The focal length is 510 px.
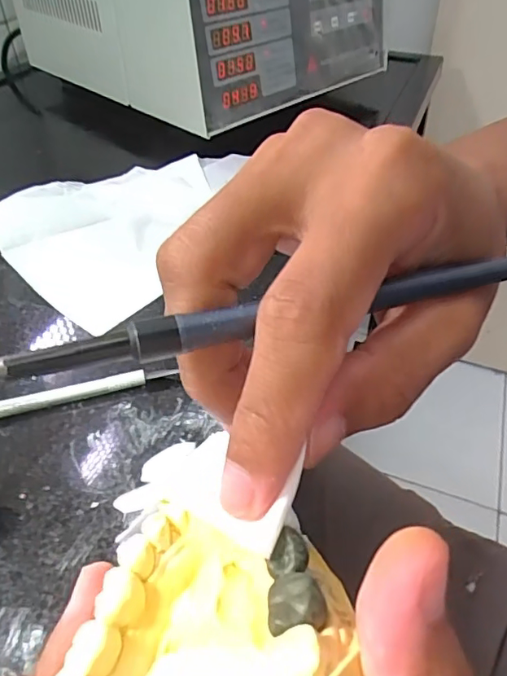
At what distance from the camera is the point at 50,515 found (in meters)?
0.229

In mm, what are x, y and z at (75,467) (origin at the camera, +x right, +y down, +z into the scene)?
(-82, 59, 244)

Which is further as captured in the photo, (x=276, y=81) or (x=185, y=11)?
(x=276, y=81)

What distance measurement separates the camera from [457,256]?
13.5cm

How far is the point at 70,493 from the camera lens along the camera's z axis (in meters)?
0.236

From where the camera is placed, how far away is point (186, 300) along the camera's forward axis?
0.115 m

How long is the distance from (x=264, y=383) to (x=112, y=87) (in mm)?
560

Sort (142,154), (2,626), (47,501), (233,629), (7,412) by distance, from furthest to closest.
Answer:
1. (142,154)
2. (7,412)
3. (47,501)
4. (2,626)
5. (233,629)

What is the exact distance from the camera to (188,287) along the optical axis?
11.4cm

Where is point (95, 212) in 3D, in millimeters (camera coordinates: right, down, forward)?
(-119, -95, 387)

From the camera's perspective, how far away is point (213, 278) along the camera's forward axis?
11.5cm

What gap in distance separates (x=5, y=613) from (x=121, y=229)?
25.6cm

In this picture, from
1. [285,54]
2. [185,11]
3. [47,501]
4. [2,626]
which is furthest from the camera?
[285,54]

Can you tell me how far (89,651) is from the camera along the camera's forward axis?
0.114 meters

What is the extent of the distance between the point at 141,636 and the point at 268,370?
68 millimetres

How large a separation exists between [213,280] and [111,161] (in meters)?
0.597

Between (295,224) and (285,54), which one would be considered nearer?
(295,224)

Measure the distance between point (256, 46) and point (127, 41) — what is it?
130 mm

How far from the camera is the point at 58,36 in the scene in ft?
1.919

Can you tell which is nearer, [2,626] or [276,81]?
[2,626]

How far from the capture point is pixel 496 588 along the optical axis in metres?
0.432

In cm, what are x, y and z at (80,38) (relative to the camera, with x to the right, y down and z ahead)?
(-19.1, -33.2, 55.3)

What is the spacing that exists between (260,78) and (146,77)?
116mm
